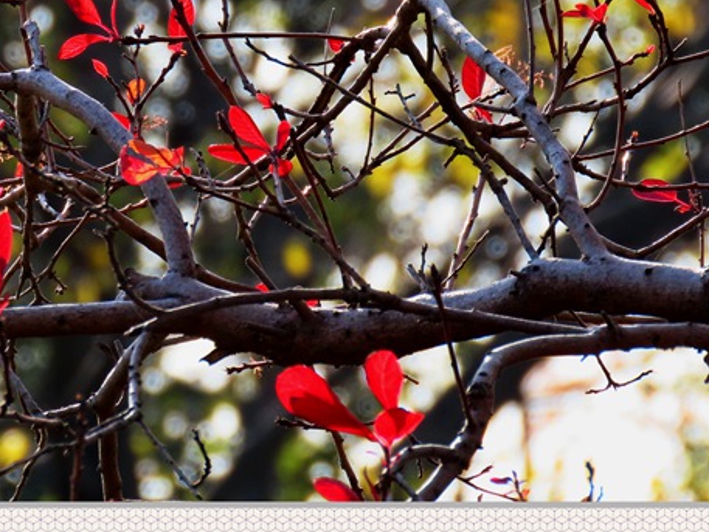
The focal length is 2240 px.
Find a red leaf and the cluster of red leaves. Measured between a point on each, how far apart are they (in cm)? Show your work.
Red leaf: pixel (315, 402), depth ≈ 115.4 cm
Cluster of red leaves: pixel (340, 416), depth ≈ 115.6 cm
Offset across the image ≈ 1.4 cm
Depth offset = 115.6 − 115.4 = 0.2 cm
Total distance = √(offset across the image² + depth offset²) = √(1.4² + 0.2²) = 1.4 cm
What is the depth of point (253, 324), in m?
1.25
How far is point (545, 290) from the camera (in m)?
1.26
